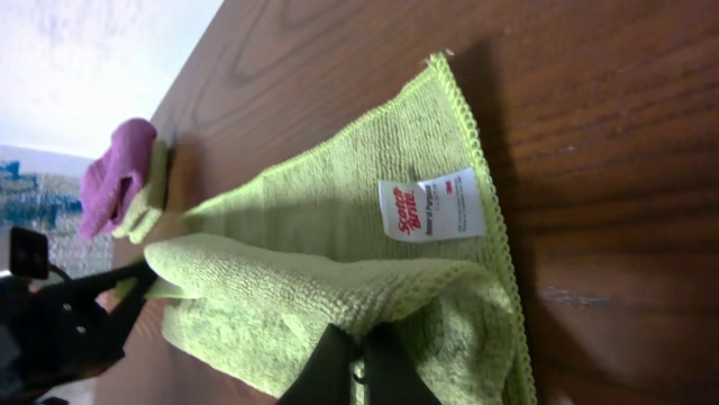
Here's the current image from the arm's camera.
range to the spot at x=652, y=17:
8.5 cm
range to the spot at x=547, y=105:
10.2 cm
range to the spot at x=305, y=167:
19.1 cm
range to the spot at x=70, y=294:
27.3 cm
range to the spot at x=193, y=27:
43.2 cm
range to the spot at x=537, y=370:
9.5 cm
